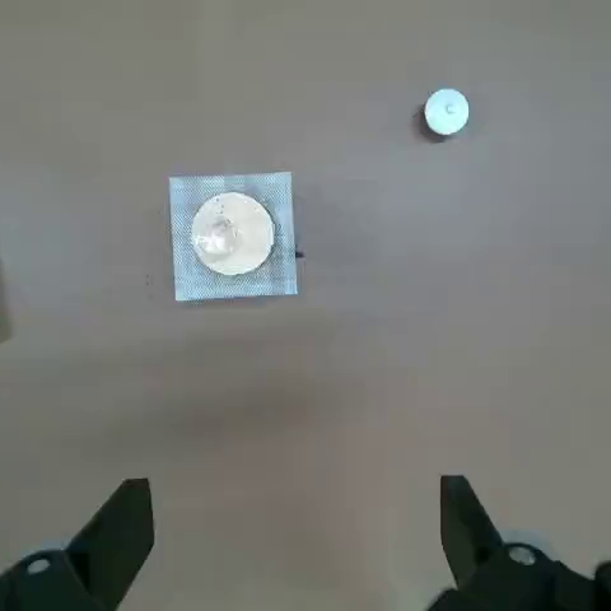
Dragging a cursor across the photo from the right edge to the left edge, which would it pass first, the round tan disc or the small white round cap at [446, 111]?
=> The small white round cap.
If I crop a thin strip at a time from the left side, which of the round tan disc or the small white round cap at [446, 111] stays in the picture longer?
=> The small white round cap.
Sliding a ruler held flat across the picture from its top edge downward, which of the round tan disc or the small white round cap at [446, 111] does the ruler reach first?
=> The small white round cap.
